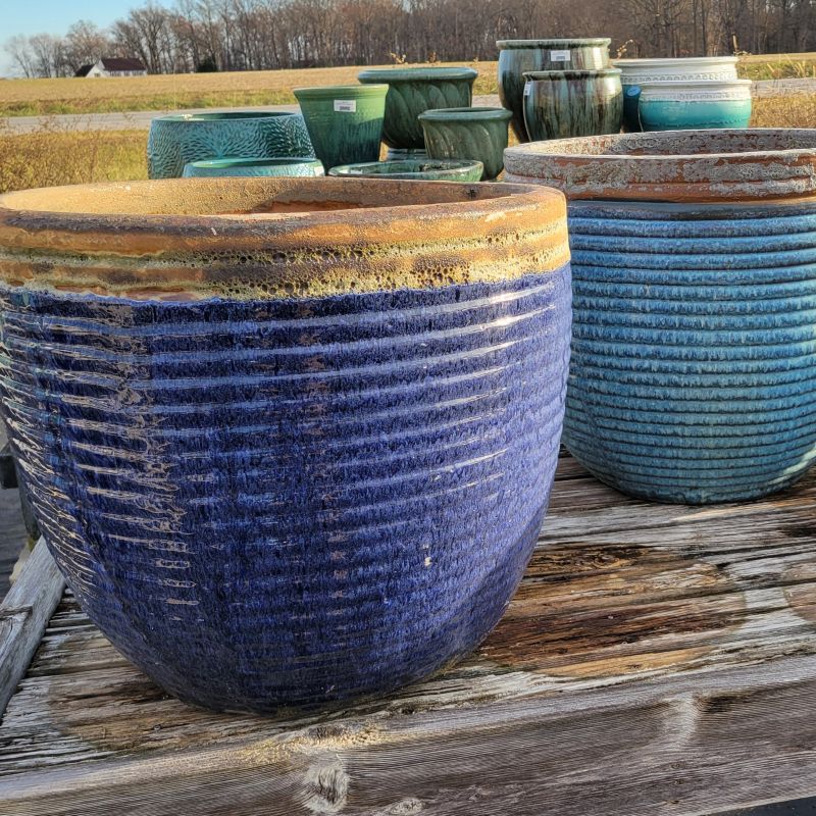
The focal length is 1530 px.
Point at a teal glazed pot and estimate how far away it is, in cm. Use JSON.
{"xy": [222, 138], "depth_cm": 444.4}
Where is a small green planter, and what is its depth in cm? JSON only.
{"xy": [416, 170], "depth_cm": 392.9}
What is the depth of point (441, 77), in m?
5.35
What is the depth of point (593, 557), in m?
3.42
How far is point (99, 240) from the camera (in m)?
2.67
